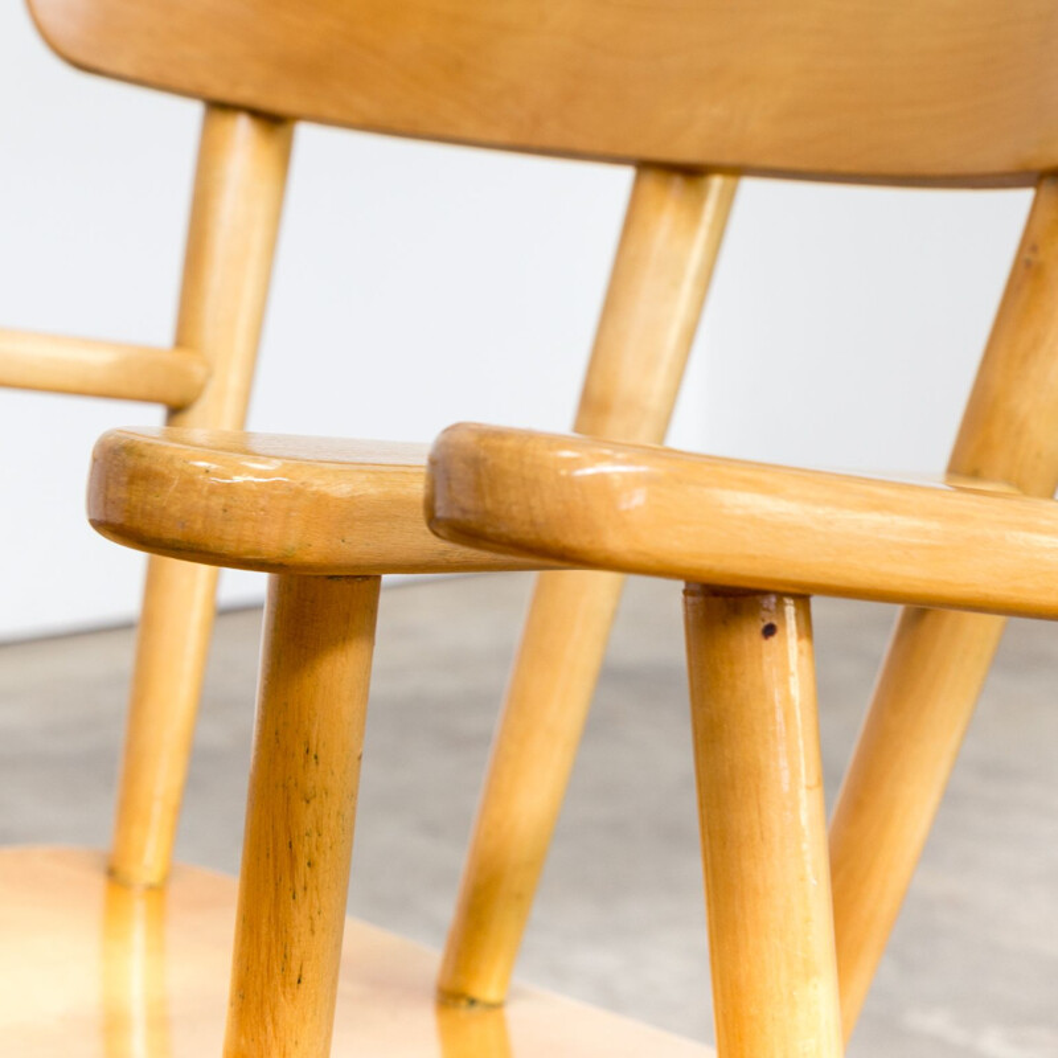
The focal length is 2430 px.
* **the rounded wooden dowel at column 578, row 602 longest visible dimension:** 27 cm.
* **the rounded wooden dowel at column 578, row 602 distance from lens:** 77 cm.
